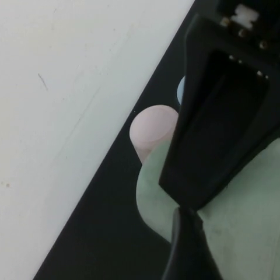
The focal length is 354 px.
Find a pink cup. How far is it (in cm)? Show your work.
Pixel: (151, 125)
Edges: (133, 144), (175, 109)
Size in the image = √((175 − 133)² + (144 − 109)²) = 55 px
Real size ≈ 6.1 cm
Distance = focal length × real size ÷ size in the image = 354 × 6.1 ÷ 55 = 39.3 cm
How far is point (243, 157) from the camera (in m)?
0.141
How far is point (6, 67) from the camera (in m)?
0.456
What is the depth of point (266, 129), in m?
0.129
